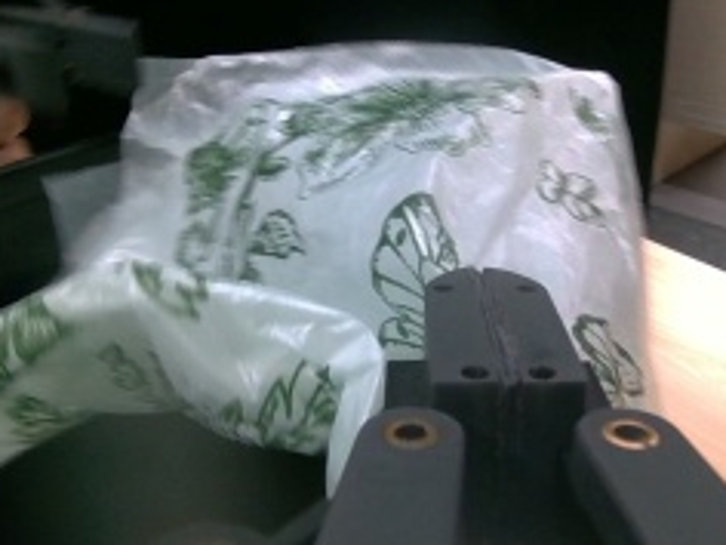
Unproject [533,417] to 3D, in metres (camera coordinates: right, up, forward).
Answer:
(0.021, -0.017, 0.079)

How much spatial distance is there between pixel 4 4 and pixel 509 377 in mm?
312

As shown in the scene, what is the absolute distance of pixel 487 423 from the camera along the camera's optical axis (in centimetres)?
7.9

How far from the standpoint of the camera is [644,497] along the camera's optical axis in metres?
0.059

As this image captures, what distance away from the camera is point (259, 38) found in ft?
4.605

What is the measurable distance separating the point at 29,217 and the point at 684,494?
0.935ft

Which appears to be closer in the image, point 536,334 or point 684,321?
point 536,334

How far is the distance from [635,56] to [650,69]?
0.146ft

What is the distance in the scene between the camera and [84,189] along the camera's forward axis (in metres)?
0.284

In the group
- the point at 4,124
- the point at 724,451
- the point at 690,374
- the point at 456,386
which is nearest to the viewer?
the point at 456,386

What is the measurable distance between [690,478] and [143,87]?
24.5 centimetres

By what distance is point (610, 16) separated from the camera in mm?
1423

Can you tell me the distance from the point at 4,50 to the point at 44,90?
0.019m

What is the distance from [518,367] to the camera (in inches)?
3.21

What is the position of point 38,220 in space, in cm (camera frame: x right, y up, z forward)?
(-13.3, 2.2, 28.8)

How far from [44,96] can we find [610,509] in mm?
237

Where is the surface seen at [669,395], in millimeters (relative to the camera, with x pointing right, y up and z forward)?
(215, -86, 451)

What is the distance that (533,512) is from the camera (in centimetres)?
8.1

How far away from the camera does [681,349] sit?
487mm

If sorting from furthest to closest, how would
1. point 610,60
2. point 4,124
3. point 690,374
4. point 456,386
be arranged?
point 610,60, point 690,374, point 4,124, point 456,386

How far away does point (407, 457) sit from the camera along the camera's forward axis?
0.066 meters

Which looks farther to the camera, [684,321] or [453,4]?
[453,4]

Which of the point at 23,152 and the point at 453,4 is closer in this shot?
the point at 23,152
